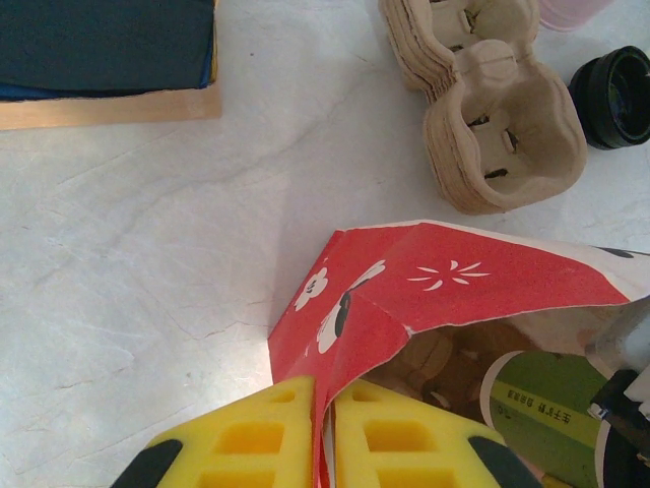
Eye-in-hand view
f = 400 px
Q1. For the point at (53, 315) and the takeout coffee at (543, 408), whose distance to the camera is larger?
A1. The point at (53, 315), by depth.

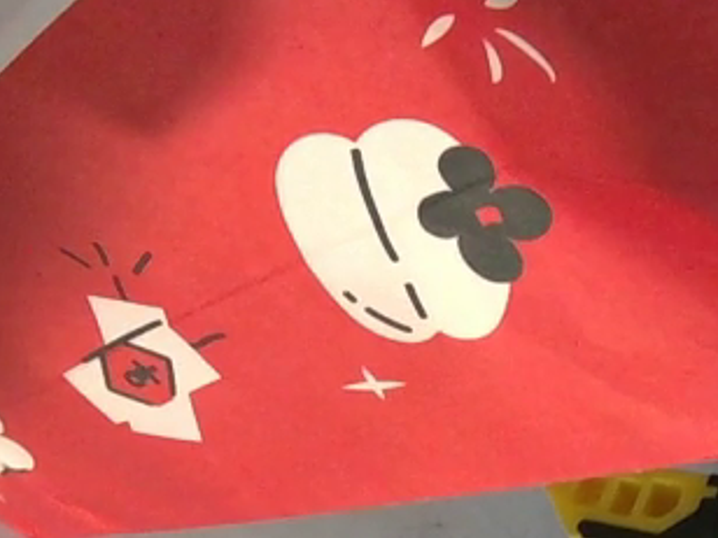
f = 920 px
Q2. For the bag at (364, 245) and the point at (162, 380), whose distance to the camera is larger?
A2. The point at (162, 380), by depth.

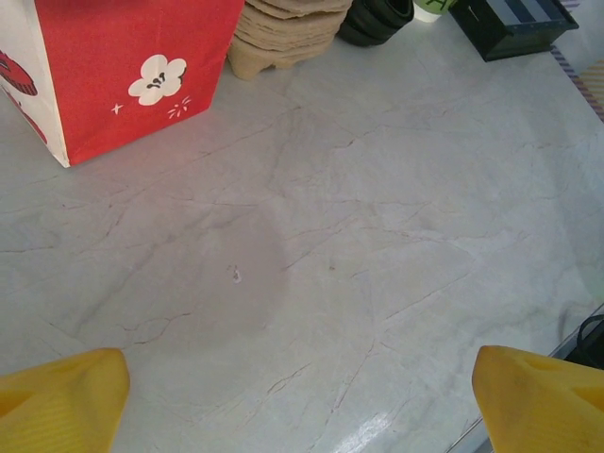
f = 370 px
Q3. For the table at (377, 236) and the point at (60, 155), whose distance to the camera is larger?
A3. The table at (377, 236), by depth.

